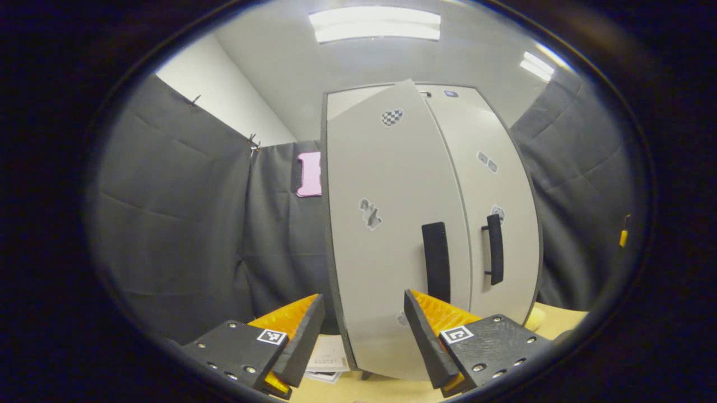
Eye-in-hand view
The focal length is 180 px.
**Compare the depth of pixel (272, 199) and pixel (385, 73). Which is farther?
A: pixel (385, 73)
B: pixel (272, 199)**
A

**Quick one: depth of pixel (345, 85)?
A: 43.6 inches
B: 71.3 inches
C: 190.9 inches
D: 116.7 inches**
B

**Pixel (418, 309) closer than 9.1 inches to the lens?
A: Yes
B: No**
A

**Which is further into the scene, pixel (265, 111) or pixel (266, 293)?
A: pixel (266, 293)
B: pixel (265, 111)**
B

